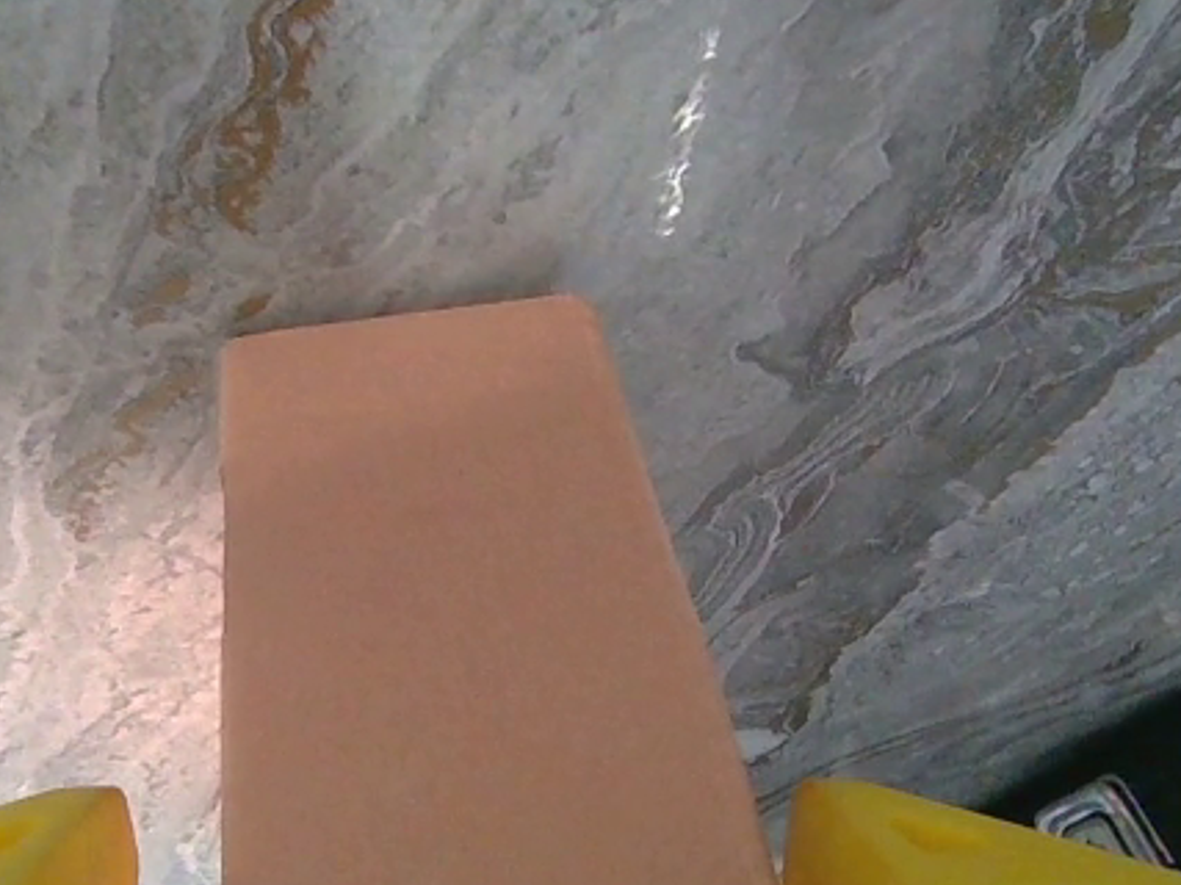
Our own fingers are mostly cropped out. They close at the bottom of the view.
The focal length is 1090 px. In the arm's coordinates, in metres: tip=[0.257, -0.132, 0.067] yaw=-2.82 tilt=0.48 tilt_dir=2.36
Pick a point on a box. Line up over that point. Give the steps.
Box: pixel (501, 883)
Going straight down, the gripper lands at: (345, 375)
Gap right in the picture ≈ 0.002 m
Gap up in the picture ≈ 0.015 m, ignoring height (the point only appears below the landing spot because of the viewpoint)
Picture right, in the arm's axes = (cos(yaw), sin(yaw)) = (cos(-2.82), sin(-2.82)) = (-0.949, -0.316)
Picture up, in the arm's axes = (-sin(yaw), cos(yaw)) = (0.316, -0.949)
Move = gap right × picture right + gap up × picture up = 0.002 × (-0.949, -0.316) + 0.015 × (0.316, -0.949) = (0.003, -0.015) m
Target = tip + move = (0.257, -0.132) + (0.003, -0.015) = (0.260, -0.147) m
Length of the move = √(0.003² + (-0.015)²) = 0.015 m
Lined up before the move (within 0.02 m)? 0.015 < 0.02, so yes
